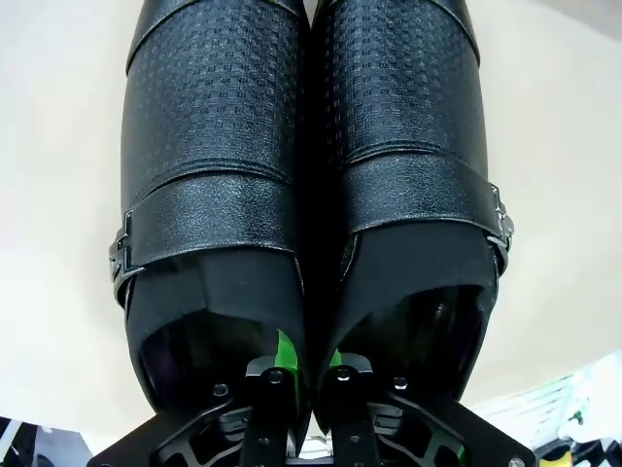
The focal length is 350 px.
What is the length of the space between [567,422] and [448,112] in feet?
2.355

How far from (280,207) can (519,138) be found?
0.180 meters

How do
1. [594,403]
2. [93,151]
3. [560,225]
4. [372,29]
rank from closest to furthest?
[372,29], [93,151], [560,225], [594,403]

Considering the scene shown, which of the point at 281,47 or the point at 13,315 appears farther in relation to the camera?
the point at 13,315

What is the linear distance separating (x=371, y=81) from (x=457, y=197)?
0.160 ft

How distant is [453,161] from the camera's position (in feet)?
0.356

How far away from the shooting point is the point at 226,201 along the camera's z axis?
0.321ft

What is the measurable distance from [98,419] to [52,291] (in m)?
0.115

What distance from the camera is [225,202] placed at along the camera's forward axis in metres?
0.098

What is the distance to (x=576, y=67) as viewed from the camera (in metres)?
0.184

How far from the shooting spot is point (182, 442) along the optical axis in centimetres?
8.1

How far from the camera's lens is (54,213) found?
6.66 inches

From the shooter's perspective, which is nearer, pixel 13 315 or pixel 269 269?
pixel 269 269

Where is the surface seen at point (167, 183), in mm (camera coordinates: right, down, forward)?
(-44, -17, 101)

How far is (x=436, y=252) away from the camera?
0.099 meters

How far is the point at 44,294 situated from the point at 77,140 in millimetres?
104

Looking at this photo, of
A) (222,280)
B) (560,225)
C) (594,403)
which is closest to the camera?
(222,280)

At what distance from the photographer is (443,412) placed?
8.6 cm

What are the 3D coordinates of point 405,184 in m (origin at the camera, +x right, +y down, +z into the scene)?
(0.029, -0.016, 0.103)

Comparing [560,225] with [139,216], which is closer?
[139,216]

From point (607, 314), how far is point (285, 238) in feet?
1.218

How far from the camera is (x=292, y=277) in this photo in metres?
0.101

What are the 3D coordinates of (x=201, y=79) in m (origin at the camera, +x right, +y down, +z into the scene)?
(-0.036, -0.053, 0.106)
